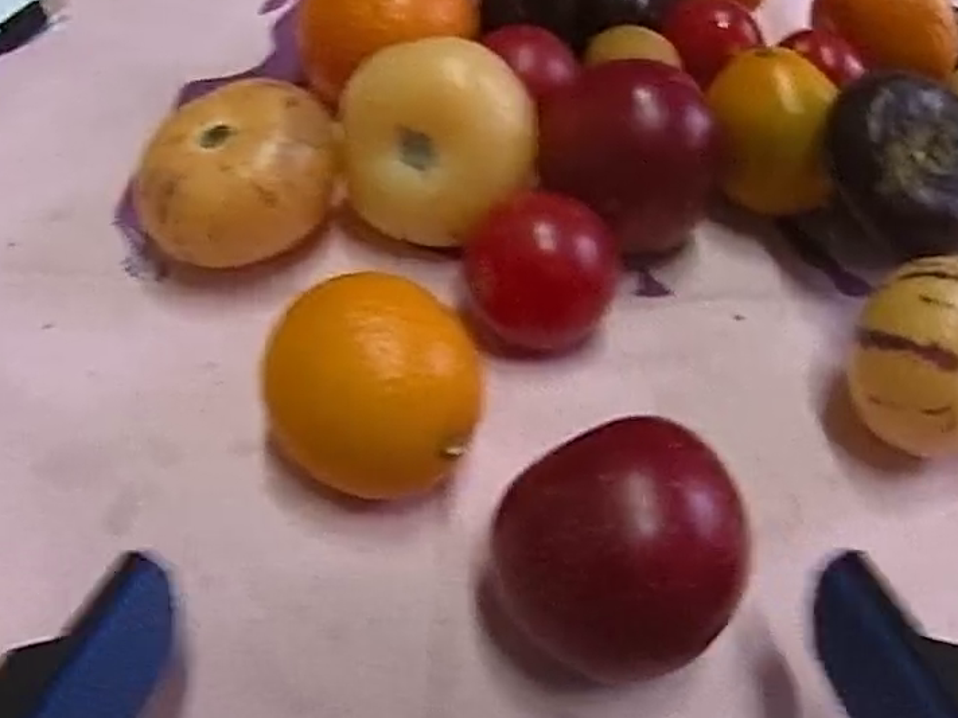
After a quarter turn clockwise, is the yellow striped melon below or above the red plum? below
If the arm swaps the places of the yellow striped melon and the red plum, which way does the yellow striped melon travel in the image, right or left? left
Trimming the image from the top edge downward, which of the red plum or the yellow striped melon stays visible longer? the red plum
